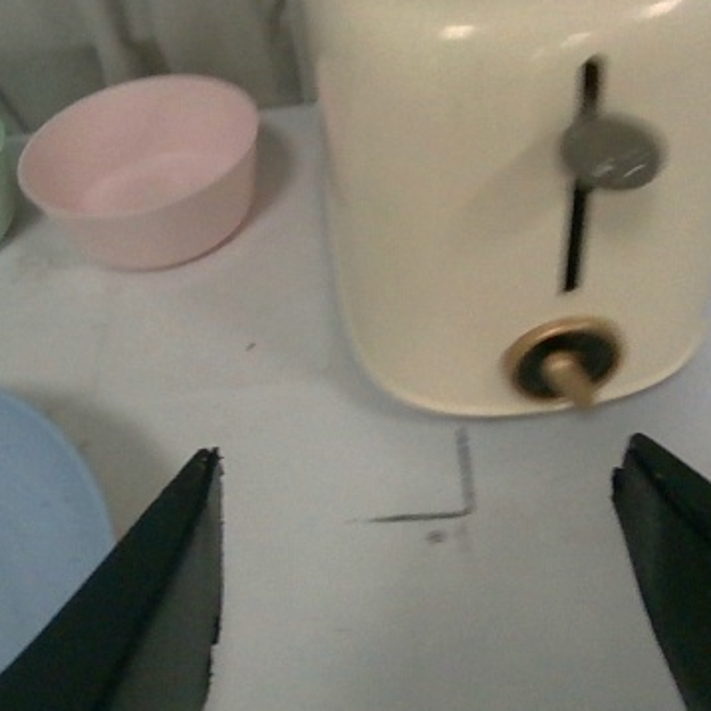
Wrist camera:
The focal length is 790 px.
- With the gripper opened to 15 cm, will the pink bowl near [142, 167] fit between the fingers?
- yes
